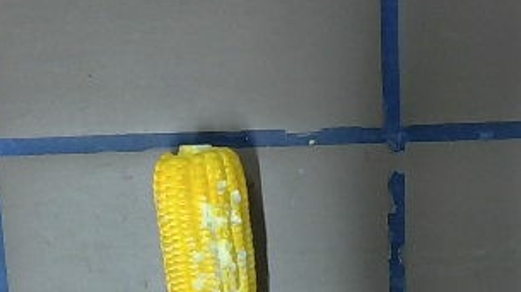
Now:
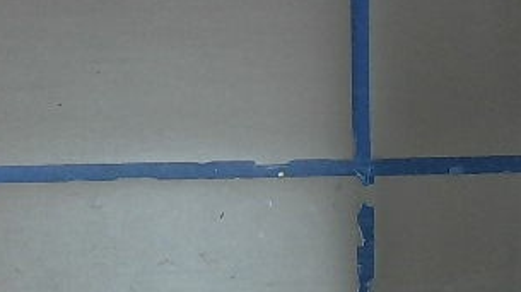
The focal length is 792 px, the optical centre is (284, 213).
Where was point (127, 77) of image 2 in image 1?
[157, 47]
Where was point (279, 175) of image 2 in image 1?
[310, 143]
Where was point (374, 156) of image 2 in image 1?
[404, 122]
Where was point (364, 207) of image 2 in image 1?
[395, 174]
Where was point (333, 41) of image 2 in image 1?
[364, 8]
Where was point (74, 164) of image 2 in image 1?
[104, 135]
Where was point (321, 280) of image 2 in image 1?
[353, 248]
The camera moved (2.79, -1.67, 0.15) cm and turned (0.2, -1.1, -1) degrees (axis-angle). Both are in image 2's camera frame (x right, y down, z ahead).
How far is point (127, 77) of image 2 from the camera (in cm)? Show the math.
Match in image 1: (157, 47)
Lens distortion: small
Without the rotation = (157, 47) rotated by (-0.2, 1.1, 1) degrees = (176, 48)
Parallax in x = 176 − 127 = 49 px
Pixels from centre = 176 − 284 = -108 px
Depth = (focal length × move right − pixels from centre × move ahead) / parallax = (792 × 2.79 − (-108) × 0.15) / 49 = (2209.68 − (-16.2)) / 49 = 2225.88 / 49 = 45.4 cm
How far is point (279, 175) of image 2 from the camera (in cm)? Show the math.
Match in image 1: (310, 143)
Lens distortion: small
Without the rotation = (310, 143) rotated by (-0.2, 1.1, 1) degrees = (326, 146)
Parallax in x = 326 − 279 = 47 px
Pixels from centre = 326 − 284 = 42 px
Depth = (focal length × move right − pixels from centre × move ahead) / parallax = (792 × 2.79 − 42 × 0.15) / 47 = (2209.68 − 6.3) / 47 = 2203.38 / 47 = 46.9 cm
